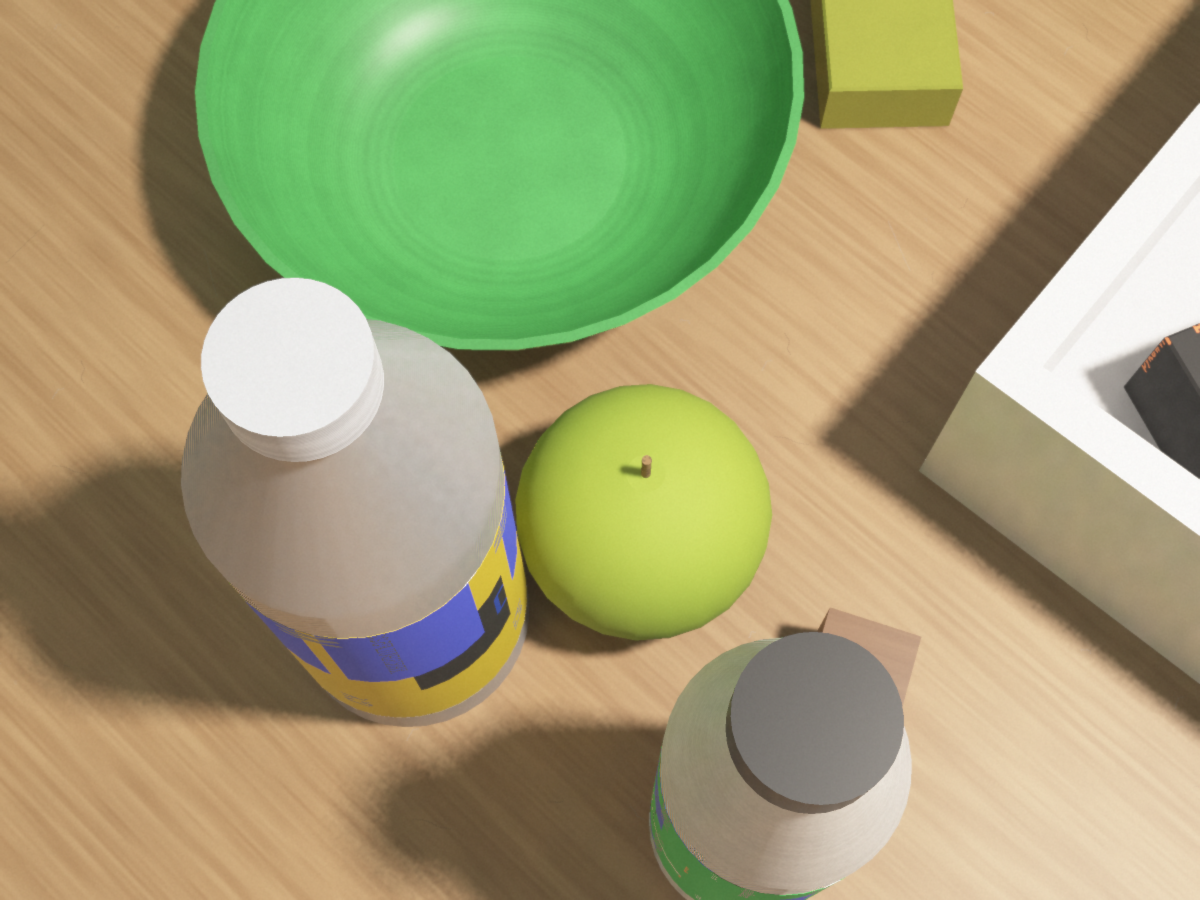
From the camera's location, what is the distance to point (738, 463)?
0.395 m

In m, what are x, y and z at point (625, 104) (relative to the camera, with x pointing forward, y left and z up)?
(0.490, -0.008, 0.110)

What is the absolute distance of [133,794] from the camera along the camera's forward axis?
42.2 centimetres

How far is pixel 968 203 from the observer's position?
1.583 feet

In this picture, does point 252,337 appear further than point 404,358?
No

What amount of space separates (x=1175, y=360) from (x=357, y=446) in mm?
247

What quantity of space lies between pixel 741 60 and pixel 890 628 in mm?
178

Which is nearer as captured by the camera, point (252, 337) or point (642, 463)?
point (252, 337)

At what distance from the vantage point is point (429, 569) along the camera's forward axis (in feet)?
1.010

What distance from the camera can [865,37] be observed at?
47.7cm

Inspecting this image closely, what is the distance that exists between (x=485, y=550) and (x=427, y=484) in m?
0.034

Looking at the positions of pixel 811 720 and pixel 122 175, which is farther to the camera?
pixel 122 175

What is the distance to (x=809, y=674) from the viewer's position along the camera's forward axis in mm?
269

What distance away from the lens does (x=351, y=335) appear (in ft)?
0.881

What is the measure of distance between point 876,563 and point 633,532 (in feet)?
0.309

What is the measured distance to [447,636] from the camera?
13.77 inches

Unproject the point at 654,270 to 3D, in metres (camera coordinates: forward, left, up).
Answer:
(0.452, -0.016, 0.053)

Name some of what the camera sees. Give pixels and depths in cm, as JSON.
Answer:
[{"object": "bowl", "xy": [499, 151], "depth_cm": 48.5}]
